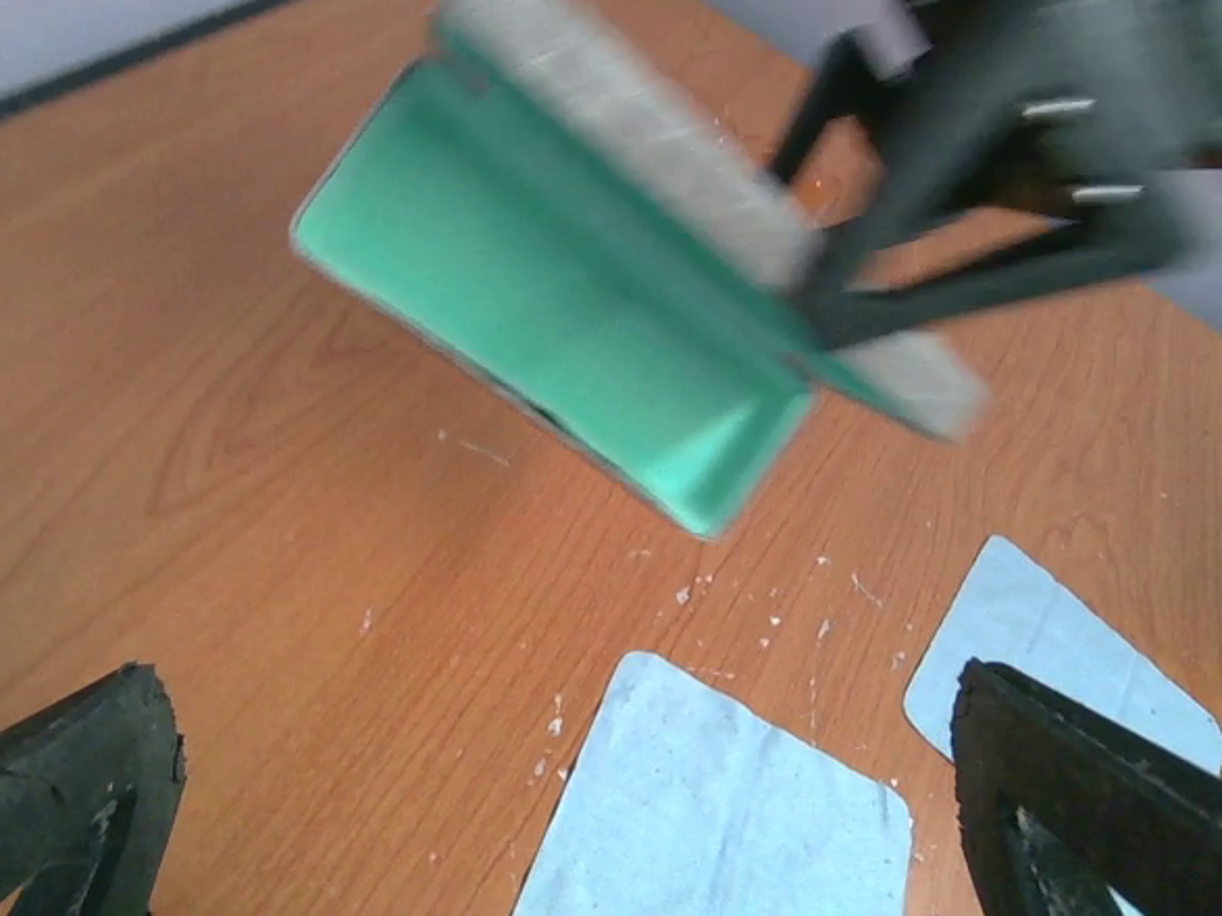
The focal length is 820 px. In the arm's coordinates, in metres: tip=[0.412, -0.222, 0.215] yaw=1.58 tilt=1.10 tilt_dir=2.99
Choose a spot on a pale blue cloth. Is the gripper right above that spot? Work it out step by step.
Pale blue cloth: pixel (696, 810)
Spot straight below the gripper: (369, 910)
Gap right in the image ≈ 0.114 m
Gap up in the image ≈ 0.036 m
Image right, in the arm's axes = (cos(yaw), sin(yaw)) = (cos(1.58), sin(1.58)) = (-0.009, 1.000)
Image up, in the arm's axes = (-sin(yaw), cos(yaw)) = (-1.000, -0.009)
Move = gap right × image right + gap up × image up = 0.114 × (-0.009, 1.000) + 0.036 × (-1.000, -0.009) = (-0.037, 0.114) m
New position = tip + move = (0.412, -0.222) + (-0.037, 0.114) = (0.375, -0.108) m
Length of the move = √((-0.037)² + 0.114²) = 0.120 m
Lined up (within 0.02 m)? 0.120 ≥ 0.02, so no
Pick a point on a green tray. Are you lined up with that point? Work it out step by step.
Green tray: pixel (461, 213)
Spot straight below the gripper: (369, 910)
Gap right in the image ≈ -0.013 m (measured in the arm's xy plane; from this camera angle, the point appears right of the landing spot)
Gap up in the image ≈ 0.148 m
Image right, in the arm's axes = (cos(yaw), sin(yaw)) = (cos(1.58), sin(1.58)) = (-0.009, 1.000)
Image up, in the arm's axes = (-sin(yaw), cos(yaw)) = (-1.000, -0.009)
Move = gap right × image right + gap up × image up = -0.013 × (-0.009, 1.000) + 0.148 × (-1.000, -0.009) = (-0.148, -0.014) m
New position = tip + move = (0.412, -0.222) + (-0.148, -0.014) = (0.264, -0.236) m
Length of the move = √((-0.148)² + (-0.014)²) = 0.149 m
Lined up (within 0.02 m)? 0.149 ≥ 0.02, so no
